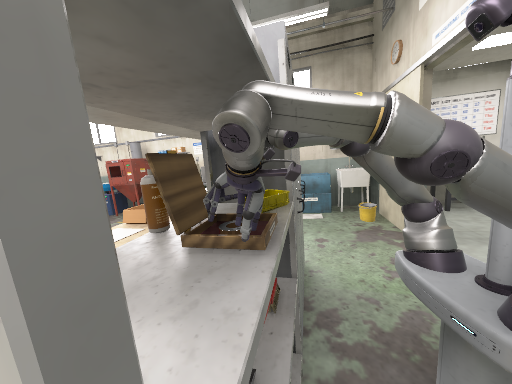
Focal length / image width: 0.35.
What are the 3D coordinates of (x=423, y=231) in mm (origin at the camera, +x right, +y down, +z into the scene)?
(567, 134, 664)

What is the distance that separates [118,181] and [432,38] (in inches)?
254.53

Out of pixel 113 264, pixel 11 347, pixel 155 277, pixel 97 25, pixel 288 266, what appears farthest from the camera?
pixel 288 266

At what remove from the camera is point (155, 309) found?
0.29m

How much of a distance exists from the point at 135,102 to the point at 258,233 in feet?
1.49

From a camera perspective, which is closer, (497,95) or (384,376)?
(384,376)

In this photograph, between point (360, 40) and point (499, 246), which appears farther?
point (360, 40)

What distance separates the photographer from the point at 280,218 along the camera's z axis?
67.9 cm

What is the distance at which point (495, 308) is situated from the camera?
1.519 ft

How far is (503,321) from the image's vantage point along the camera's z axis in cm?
42.3

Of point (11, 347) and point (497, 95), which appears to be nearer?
point (11, 347)

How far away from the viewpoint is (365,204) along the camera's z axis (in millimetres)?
3516

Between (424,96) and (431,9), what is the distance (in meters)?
0.86

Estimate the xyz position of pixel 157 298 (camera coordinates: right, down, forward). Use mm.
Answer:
(-158, 170, 314)

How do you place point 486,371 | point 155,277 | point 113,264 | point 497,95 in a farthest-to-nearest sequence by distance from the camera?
point 497,95, point 486,371, point 155,277, point 113,264

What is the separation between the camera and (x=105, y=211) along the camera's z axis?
0.07 meters

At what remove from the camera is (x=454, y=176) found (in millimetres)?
259

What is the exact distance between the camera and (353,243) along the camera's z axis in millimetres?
2637

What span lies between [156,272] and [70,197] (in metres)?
0.40

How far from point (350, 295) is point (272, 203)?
1.43 metres

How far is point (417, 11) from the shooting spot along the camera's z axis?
2.37 m

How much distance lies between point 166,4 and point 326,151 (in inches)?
183.17

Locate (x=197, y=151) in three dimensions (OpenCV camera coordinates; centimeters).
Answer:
(-156.6, -108.4, 525.6)
